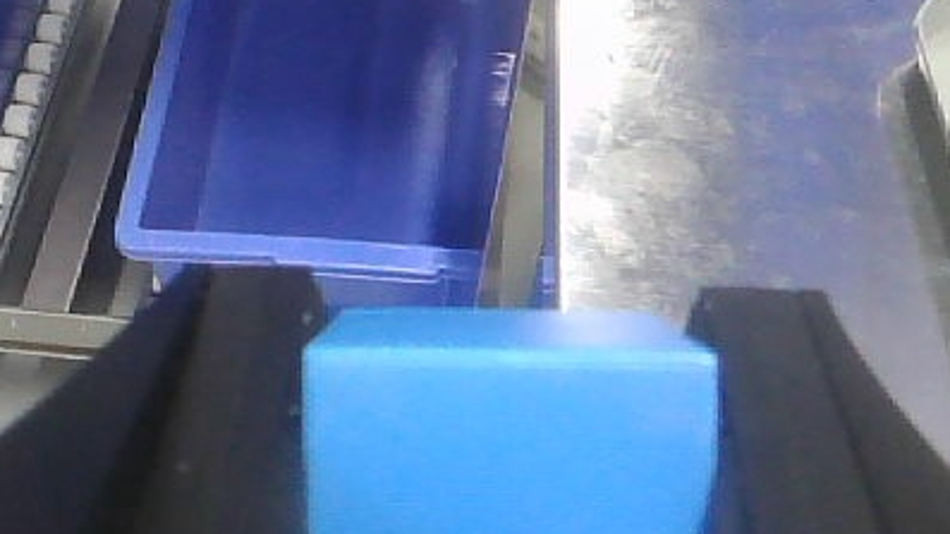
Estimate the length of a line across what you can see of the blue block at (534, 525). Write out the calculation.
Physical size ~ 3.0 cm
Edge pixels: (309, 521), (699, 529)
Size in pixels = sqrt((699 - 309)**2 + (529 - 521)**2) = 390 px
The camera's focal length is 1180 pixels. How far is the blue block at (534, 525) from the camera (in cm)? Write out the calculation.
Depth = focal length * physical size / size in pixels = 1180 * 3.0 / 390 = 9.1 cm
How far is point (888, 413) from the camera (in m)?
0.10
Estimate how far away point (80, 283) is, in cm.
103.9
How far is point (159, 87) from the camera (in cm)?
93.2
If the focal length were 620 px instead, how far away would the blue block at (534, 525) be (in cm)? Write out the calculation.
Depth = focal length * physical size / size in pixels = 620 * 3.0 / 390 = 4.8 cm
